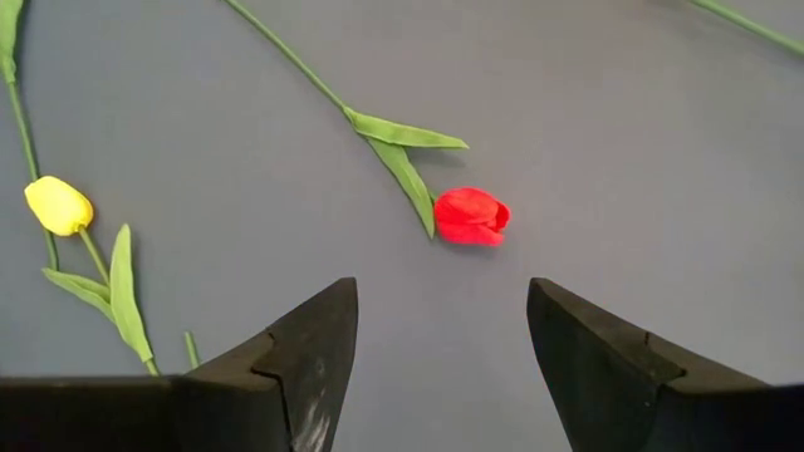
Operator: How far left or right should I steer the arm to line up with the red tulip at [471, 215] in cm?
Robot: Right: 2.8 centimetres
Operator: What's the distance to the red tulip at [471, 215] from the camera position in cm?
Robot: Approx. 24.4 centimetres
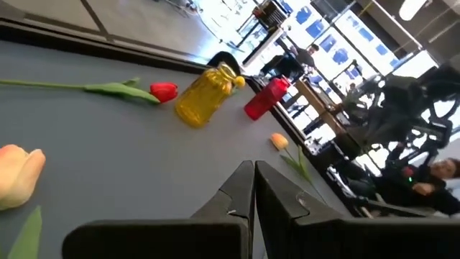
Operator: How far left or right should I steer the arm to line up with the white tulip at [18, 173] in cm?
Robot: Left: 15.9 centimetres
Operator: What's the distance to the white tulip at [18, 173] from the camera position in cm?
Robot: Approx. 16.0 centimetres
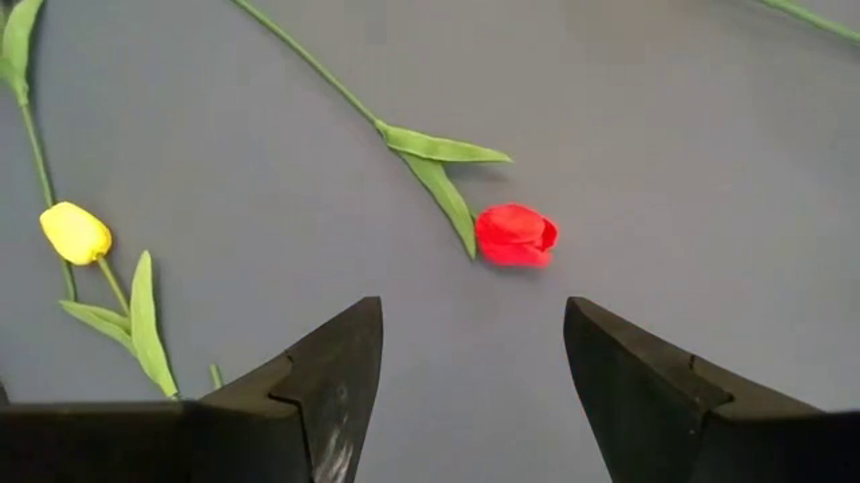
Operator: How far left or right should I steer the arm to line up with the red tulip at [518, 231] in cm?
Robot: Right: 3.5 centimetres
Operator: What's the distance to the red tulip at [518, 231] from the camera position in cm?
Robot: Approx. 24.2 centimetres
